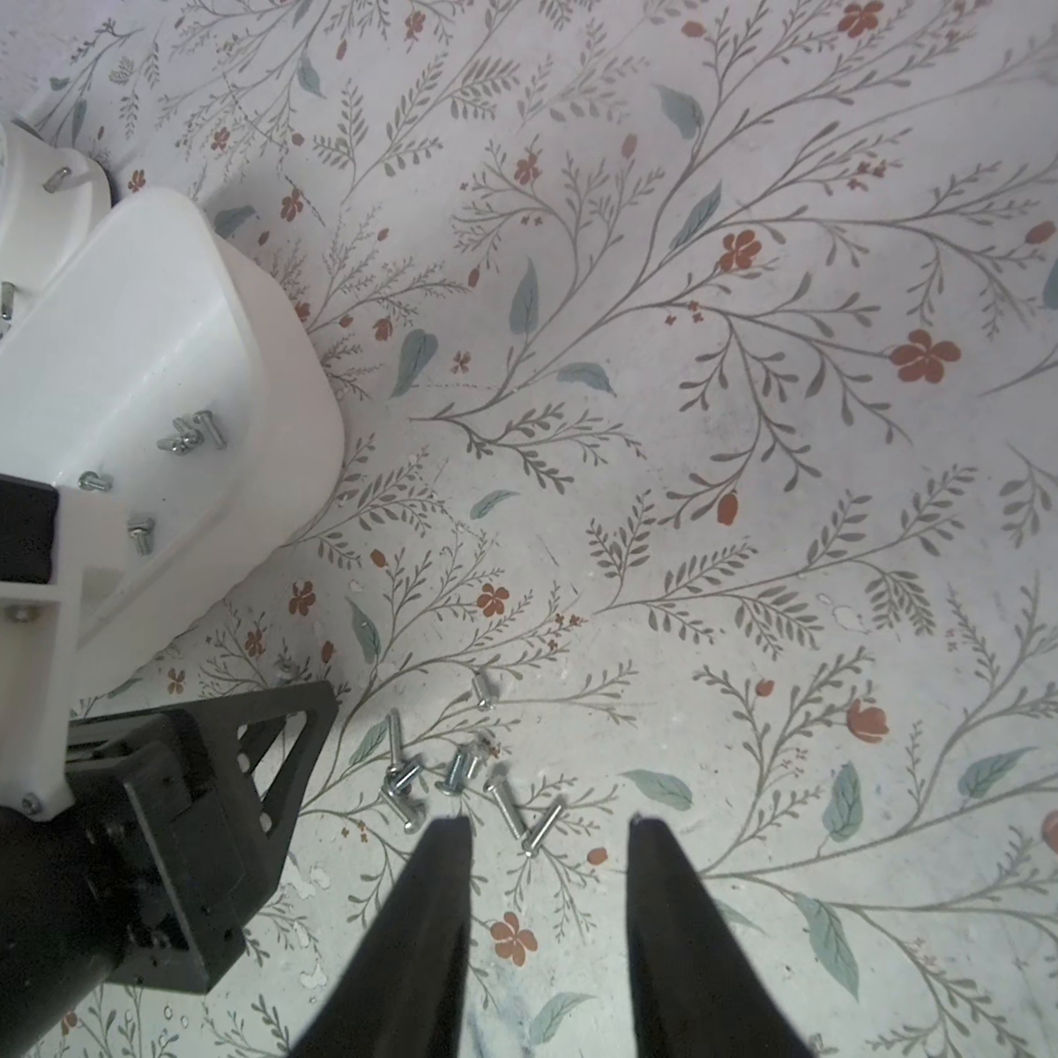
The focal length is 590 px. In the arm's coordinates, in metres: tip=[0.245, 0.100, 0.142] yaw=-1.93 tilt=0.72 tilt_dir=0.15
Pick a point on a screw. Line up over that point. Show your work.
Screw: pixel (555, 809)
Spot straight below the gripper: (692, 721)
Offset right in the image ≈ -0.053 m
Offset up in the image ≈ -0.034 m
Image right, in the arm's axes = (cos(yaw), sin(yaw)) = (cos(-1.93), sin(-1.93)) = (-0.352, -0.936)
Image up, in the arm's axes = (-sin(yaw), cos(yaw)) = (0.936, -0.352)
Move = offset right × image right + offset up × image up = -0.053 × (-0.352, -0.936) + (-0.034) × (0.936, -0.352) = (-0.013, 0.062) m
Goal = tip + move = (0.245, 0.100) + (-0.013, 0.062) = (0.232, 0.162) m
Distance to move = √((-0.013)² + 0.062²) = 0.063 m
Lined up before the move (within 0.02 m)? 0.063 ≥ 0.02, so no
